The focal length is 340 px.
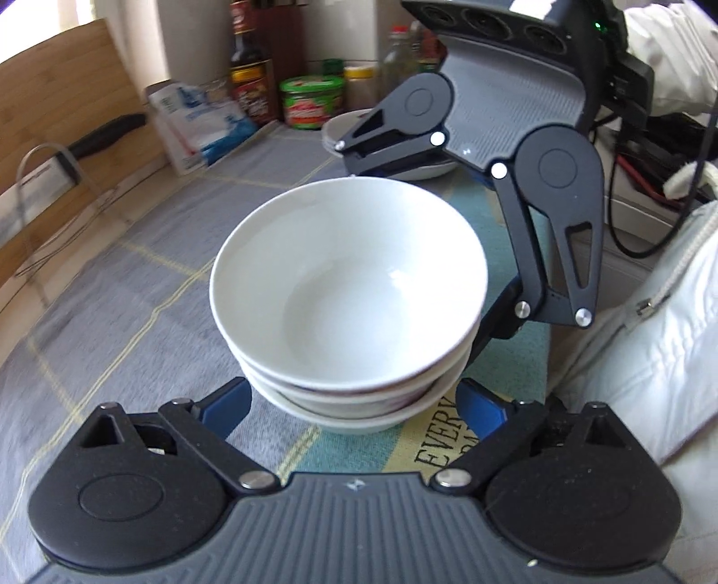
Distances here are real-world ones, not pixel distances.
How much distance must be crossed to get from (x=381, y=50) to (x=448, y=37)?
0.47 m

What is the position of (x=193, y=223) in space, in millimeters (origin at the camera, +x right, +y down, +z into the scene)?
(-167, -79, 308)

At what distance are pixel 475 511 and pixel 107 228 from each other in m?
0.45

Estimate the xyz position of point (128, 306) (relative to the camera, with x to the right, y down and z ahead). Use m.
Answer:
(-0.189, 0.004, 0.231)

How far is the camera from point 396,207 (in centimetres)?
15.1

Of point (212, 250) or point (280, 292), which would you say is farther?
point (212, 250)

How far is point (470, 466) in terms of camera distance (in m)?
0.06

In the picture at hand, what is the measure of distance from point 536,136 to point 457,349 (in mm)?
97

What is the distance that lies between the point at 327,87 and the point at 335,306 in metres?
0.43

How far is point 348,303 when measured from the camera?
0.517ft

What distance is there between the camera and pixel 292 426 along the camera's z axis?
16.8 cm

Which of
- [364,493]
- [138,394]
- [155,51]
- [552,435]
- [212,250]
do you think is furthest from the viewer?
[155,51]

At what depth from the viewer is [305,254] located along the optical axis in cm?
15.9

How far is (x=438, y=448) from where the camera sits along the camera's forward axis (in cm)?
15.5

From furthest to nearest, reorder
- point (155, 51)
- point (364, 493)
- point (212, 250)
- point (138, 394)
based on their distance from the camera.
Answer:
point (155, 51) > point (212, 250) > point (138, 394) > point (364, 493)

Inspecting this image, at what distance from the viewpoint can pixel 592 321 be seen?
4.13 inches

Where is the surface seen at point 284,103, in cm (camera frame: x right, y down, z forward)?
(-11.6, -31.8, 46.5)

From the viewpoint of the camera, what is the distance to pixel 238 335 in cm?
11.5

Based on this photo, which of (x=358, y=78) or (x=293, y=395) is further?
(x=358, y=78)

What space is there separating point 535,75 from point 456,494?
0.508 ft

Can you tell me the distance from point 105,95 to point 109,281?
24.4cm

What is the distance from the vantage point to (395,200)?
0.494ft

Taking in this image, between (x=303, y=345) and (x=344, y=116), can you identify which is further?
(x=344, y=116)
